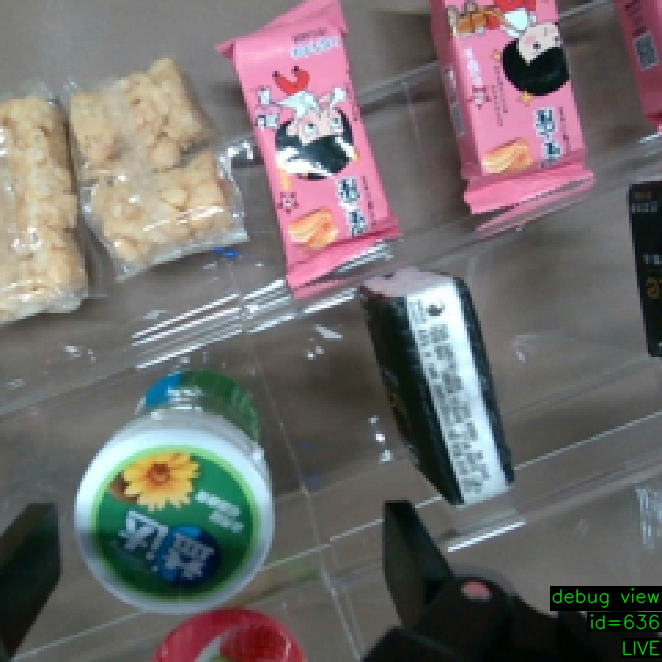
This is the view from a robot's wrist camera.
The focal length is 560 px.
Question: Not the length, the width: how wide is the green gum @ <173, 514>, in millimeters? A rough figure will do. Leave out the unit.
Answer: 54

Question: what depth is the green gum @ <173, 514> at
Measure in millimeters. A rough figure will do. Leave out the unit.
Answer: 149

